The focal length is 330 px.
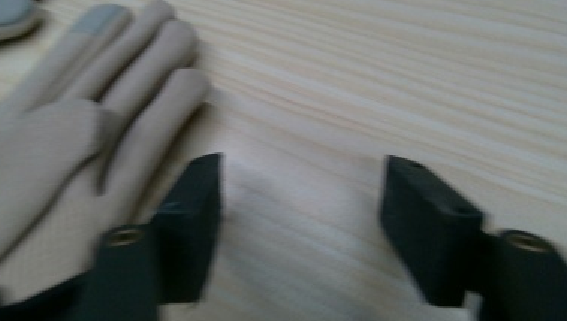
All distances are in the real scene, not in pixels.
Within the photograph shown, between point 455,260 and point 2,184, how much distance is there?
0.130 metres

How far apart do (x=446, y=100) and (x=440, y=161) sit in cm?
3.1

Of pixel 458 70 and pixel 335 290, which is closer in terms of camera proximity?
pixel 335 290

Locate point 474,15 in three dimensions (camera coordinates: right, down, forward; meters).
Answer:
(0.096, -0.073, 0.165)

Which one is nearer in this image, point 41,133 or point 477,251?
point 477,251

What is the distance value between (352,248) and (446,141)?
2.33 inches

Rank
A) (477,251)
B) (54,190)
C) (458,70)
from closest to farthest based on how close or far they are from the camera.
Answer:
(477,251) → (54,190) → (458,70)

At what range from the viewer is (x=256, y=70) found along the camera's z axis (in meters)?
0.146

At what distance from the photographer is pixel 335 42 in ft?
0.509

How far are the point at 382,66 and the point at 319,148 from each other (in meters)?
0.053

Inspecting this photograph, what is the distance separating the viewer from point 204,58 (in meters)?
0.149

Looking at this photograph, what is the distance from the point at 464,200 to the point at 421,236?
0.040 ft

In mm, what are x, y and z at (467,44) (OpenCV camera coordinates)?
(87, -56, 156)

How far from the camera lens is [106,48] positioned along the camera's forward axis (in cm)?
13.3

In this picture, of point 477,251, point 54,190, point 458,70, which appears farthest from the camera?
point 458,70

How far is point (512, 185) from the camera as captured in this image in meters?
0.121

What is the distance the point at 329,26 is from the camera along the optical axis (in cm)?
16.1

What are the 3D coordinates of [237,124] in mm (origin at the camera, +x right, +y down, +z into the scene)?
(-19, -15, 132)

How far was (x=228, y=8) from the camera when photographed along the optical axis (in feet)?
0.545

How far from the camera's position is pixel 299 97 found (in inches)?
5.46

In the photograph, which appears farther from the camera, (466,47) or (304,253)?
(466,47)

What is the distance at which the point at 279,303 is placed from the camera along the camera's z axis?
0.329 feet

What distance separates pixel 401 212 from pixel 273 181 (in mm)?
50
